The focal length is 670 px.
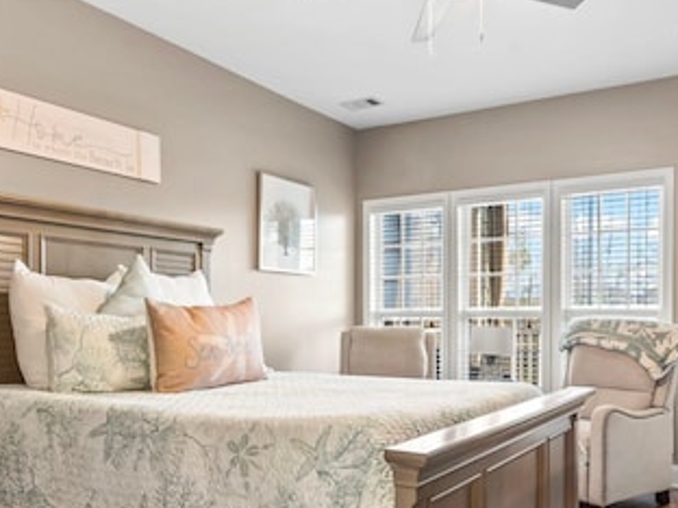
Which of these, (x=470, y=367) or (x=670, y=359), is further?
(x=470, y=367)

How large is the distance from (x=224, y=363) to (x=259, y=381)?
0.25 metres

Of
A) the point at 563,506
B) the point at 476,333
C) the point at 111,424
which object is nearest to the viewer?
the point at 111,424

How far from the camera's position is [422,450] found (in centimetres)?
151

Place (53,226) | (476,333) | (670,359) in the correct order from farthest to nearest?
(476,333)
(670,359)
(53,226)

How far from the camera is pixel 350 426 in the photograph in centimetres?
166

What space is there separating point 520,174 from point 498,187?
184 mm

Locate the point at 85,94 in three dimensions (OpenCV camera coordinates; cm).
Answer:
(-129, -80, 354)

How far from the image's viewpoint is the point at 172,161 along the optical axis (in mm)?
4015

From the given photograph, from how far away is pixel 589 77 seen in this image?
454cm

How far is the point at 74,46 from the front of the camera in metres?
3.49

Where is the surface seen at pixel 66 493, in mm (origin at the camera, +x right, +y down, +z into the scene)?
(-887, 784, 2110)

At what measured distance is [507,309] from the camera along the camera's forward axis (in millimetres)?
5060

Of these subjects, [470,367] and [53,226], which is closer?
[53,226]

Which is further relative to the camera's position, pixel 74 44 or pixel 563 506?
pixel 74 44

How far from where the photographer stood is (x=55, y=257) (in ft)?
10.3

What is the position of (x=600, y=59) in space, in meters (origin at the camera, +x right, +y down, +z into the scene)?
(1.61, -1.18, 4.23)

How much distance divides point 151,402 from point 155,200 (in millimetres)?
1898

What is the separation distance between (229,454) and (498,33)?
2.98 metres

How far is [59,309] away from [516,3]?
2.61 meters

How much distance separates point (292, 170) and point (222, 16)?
148 cm

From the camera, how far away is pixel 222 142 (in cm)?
440

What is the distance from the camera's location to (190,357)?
8.54 ft
